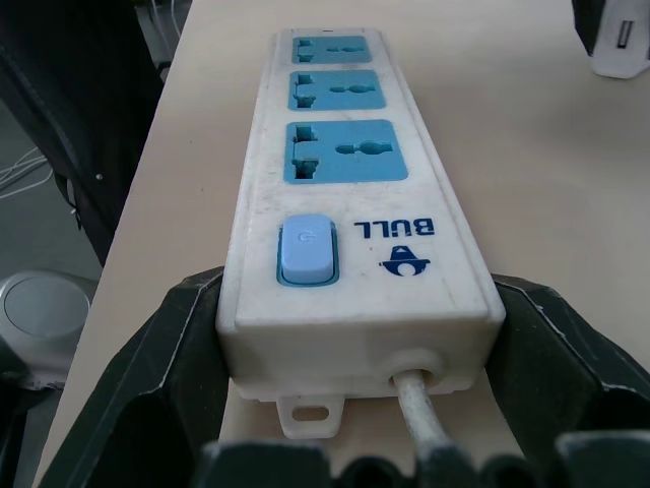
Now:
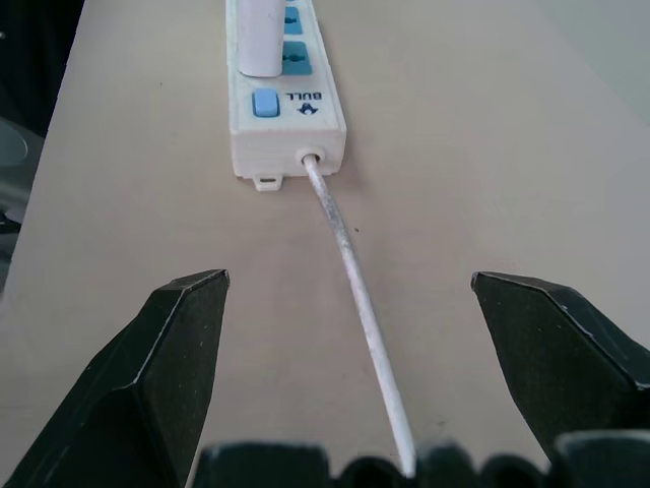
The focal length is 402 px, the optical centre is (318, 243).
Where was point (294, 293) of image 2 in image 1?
out of view
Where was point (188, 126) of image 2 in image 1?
hidden
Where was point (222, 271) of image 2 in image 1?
on the gripper
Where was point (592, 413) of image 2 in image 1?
on the gripper
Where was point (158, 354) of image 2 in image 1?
on the gripper
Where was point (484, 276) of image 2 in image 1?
on the gripper
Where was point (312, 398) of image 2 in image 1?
out of view
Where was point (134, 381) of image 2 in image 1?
on the gripper
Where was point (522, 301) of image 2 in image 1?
on the gripper
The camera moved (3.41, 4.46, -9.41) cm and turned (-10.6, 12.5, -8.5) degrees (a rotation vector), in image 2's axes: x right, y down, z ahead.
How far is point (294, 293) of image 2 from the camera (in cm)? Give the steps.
Match in image 1: out of view, so can't triangulate
Depth by eye ≈ 17.3 cm
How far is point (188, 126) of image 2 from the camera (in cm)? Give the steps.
Match in image 1: hidden, so can't triangulate
Depth by eye ≈ 22.5 cm
